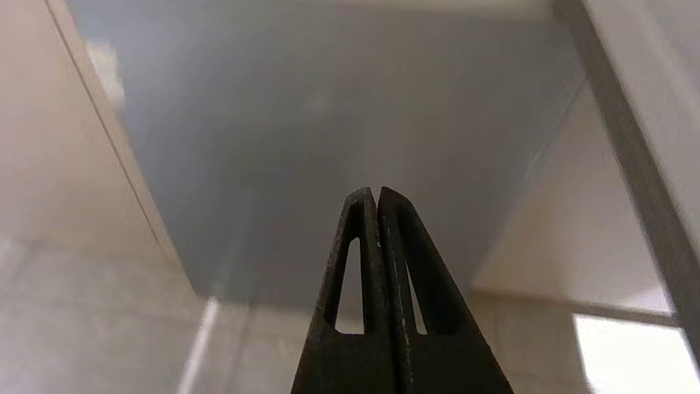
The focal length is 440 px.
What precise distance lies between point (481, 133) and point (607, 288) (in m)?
0.62

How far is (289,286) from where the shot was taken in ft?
3.19

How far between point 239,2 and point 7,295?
3.317 feet

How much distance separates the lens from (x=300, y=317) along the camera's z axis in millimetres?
1061

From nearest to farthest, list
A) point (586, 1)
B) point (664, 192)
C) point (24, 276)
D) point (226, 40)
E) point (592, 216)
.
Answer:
point (664, 192)
point (586, 1)
point (226, 40)
point (592, 216)
point (24, 276)

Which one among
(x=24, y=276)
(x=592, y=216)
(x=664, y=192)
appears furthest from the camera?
(x=24, y=276)

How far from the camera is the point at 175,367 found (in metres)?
0.96

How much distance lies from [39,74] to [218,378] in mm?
679

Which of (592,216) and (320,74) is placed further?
(592,216)

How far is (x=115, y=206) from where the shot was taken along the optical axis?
971mm

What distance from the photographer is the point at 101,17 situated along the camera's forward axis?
523 millimetres

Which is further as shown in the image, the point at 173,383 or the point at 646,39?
the point at 173,383

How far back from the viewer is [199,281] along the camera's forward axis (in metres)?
1.01

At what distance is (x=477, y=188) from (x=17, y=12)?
714 mm

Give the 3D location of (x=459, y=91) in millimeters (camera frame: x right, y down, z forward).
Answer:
(132, -128, 546)

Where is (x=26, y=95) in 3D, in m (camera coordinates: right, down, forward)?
(-0.557, -0.175, 0.751)

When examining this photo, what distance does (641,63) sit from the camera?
28.9 centimetres

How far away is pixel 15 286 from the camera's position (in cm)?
106.4

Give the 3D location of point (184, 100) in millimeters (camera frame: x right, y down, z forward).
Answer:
(-227, -132, 606)

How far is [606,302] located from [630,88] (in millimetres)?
899

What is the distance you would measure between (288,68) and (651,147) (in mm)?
400

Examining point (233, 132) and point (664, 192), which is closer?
point (664, 192)

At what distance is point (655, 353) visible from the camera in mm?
1065
